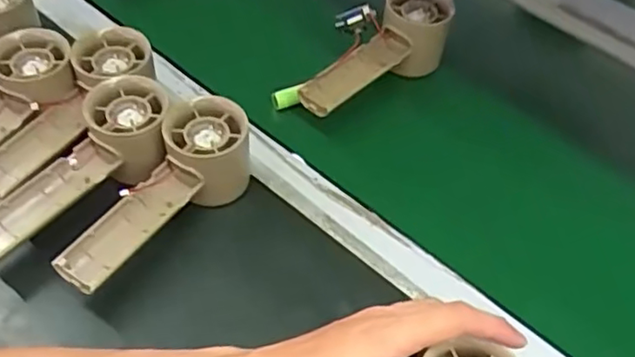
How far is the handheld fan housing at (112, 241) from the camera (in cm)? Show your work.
Opposite edges: (236, 103), (88, 294)
True span ~ 16.0 cm
Span in the image = sqrt((236 - 88)**2 + (294 - 103)**2) = 242 px
Focal length ~ 630 px
Depth = focal length * true span / span in the image = 630 * 16.0 / 242 = 41.7 cm
